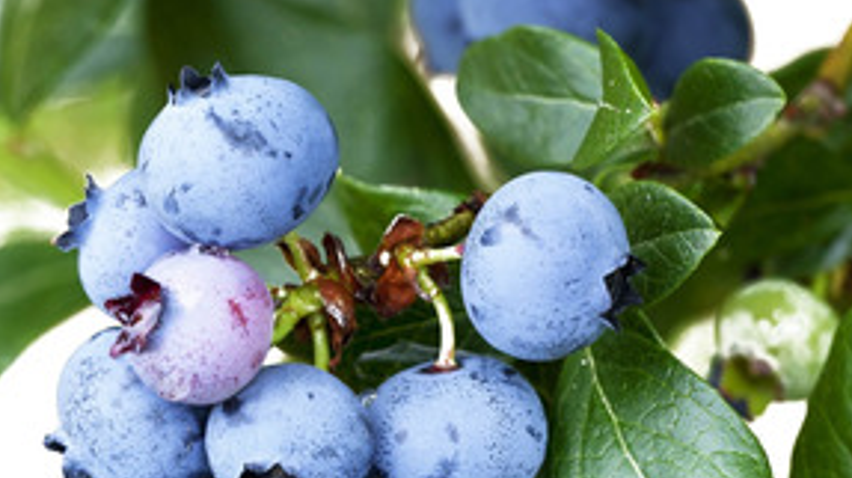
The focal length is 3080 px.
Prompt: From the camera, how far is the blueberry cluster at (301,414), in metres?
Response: 0.20 m

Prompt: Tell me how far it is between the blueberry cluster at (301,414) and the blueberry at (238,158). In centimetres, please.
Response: 2 cm

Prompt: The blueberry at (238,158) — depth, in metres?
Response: 0.21 m

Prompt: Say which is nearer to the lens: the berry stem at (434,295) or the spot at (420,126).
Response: the berry stem at (434,295)

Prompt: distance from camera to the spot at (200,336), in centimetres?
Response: 20 cm

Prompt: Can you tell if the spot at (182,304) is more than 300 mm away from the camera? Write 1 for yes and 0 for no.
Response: 0

